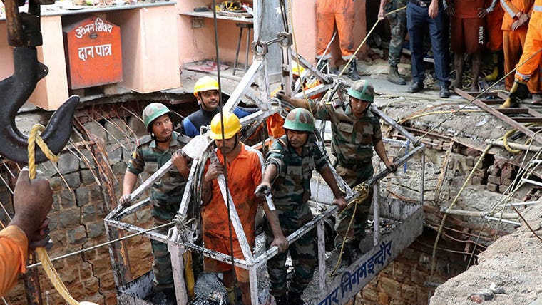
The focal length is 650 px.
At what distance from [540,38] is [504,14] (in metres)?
0.94

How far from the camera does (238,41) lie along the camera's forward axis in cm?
1224

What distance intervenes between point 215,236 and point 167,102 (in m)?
5.15

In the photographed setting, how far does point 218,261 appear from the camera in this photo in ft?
20.3

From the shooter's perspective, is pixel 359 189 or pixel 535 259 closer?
pixel 535 259

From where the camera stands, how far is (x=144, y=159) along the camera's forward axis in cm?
656

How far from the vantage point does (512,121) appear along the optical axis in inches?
307

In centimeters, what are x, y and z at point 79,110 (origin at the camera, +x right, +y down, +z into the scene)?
(-285, -62, 1001)

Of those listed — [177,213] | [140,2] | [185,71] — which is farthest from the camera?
[185,71]

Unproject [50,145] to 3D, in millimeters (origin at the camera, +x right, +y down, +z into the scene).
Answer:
(-675, -23, 2073)

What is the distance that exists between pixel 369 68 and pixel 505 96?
9.54 ft

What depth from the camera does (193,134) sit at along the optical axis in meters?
7.18

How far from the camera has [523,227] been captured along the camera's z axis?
5.86 m

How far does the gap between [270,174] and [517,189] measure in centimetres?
330

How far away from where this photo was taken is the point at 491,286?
473cm

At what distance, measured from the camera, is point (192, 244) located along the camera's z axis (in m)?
5.57

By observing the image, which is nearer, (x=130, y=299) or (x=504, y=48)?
(x=130, y=299)

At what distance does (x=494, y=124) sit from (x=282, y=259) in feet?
12.2

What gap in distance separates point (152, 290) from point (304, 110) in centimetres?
251

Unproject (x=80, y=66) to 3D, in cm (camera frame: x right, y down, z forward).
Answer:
(-275, -125, 970)

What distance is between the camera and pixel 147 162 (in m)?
6.69

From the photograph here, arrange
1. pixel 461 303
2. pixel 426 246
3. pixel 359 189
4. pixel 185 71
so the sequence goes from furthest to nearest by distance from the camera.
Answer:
pixel 185 71, pixel 426 246, pixel 359 189, pixel 461 303
